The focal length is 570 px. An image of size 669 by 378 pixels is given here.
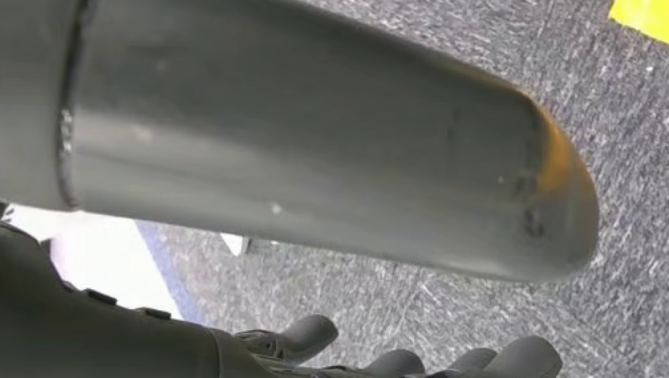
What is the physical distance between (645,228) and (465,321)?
29.4 cm

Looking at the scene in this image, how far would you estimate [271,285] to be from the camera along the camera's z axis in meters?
1.205

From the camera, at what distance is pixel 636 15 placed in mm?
584

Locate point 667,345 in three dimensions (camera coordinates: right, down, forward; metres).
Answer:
(0.351, 0.165, 0.562)

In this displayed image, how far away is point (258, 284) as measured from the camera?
1246mm

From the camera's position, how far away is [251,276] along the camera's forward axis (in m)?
1.273

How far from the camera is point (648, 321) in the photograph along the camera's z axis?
577mm

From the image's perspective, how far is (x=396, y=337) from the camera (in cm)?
90.2

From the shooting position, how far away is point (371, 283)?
0.946m

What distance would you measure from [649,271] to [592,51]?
25.3cm

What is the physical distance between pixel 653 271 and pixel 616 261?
4.2 cm

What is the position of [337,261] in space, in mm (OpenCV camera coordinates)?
(9, 130, 1016)

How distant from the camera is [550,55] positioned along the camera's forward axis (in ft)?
2.196

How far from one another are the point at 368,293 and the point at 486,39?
0.450 meters

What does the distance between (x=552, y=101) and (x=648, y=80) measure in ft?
0.377

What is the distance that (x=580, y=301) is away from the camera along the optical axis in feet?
2.106

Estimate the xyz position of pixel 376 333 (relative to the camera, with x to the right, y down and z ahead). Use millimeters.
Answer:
(71, 240, 937)
